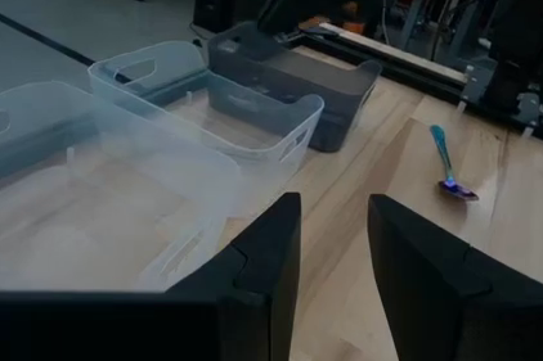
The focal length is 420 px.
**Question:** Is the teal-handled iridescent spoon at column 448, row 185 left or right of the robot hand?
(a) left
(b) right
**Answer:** b

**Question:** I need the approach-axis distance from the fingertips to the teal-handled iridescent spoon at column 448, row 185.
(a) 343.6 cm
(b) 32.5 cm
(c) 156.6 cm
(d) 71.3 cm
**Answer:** b

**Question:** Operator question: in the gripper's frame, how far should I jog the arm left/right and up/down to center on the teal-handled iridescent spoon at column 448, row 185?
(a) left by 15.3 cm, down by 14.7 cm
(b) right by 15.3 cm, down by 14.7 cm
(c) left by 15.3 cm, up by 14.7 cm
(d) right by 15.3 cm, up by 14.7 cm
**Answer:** b

